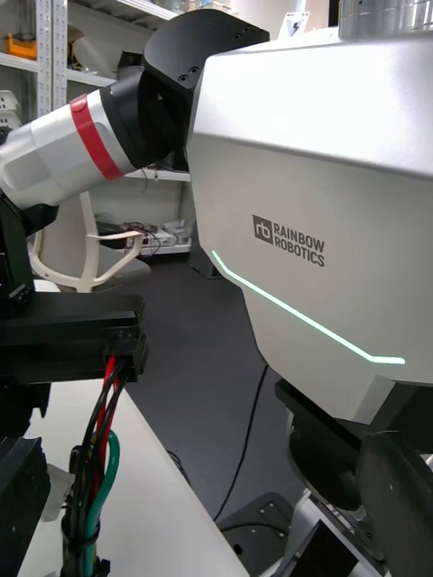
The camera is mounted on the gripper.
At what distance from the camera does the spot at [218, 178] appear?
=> Around 24 cm.
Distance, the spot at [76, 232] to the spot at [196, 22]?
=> My estimate is 140 cm.
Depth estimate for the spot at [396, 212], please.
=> It's 14 cm away.
